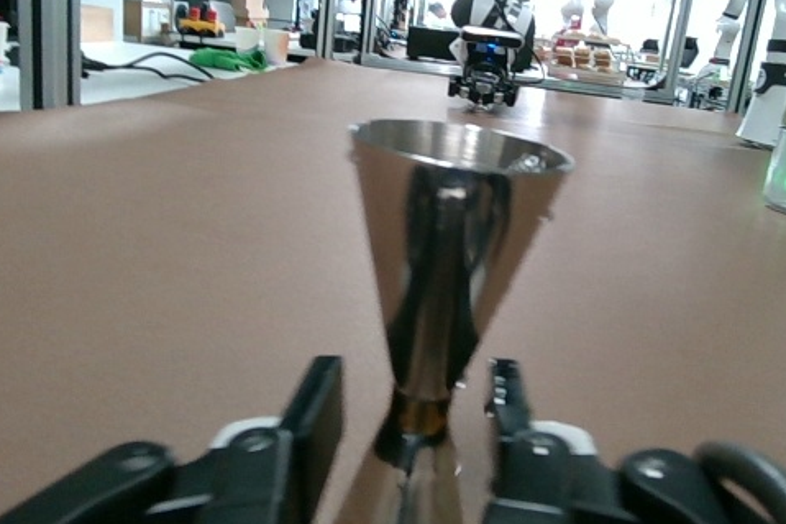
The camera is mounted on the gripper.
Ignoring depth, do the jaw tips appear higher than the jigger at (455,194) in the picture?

No

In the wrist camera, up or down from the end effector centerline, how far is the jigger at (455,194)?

Up by 6.2 centimetres

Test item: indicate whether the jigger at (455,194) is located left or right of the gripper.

Right

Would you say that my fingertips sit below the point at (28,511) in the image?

No

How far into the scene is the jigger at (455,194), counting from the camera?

11.6 centimetres

